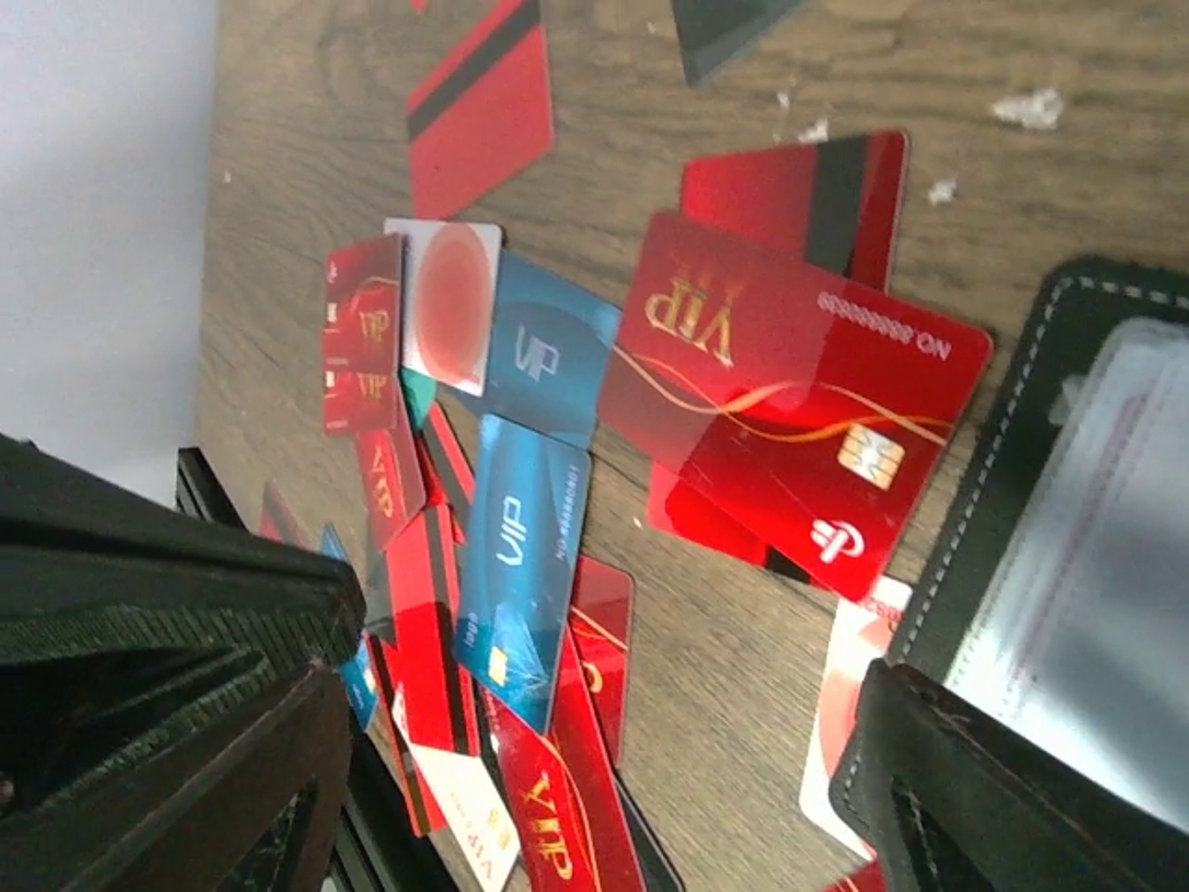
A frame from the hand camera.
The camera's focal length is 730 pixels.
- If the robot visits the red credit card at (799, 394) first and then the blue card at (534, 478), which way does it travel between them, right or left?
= left
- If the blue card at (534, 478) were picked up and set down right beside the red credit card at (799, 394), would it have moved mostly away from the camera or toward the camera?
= toward the camera
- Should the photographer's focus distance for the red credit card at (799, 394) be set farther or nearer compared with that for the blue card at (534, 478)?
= nearer
